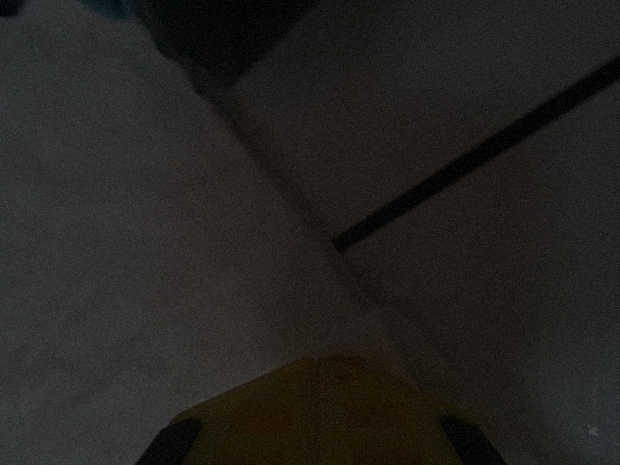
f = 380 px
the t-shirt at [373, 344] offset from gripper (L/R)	Right by 1.3 centimeters.
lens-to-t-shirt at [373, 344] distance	9.0 centimeters.
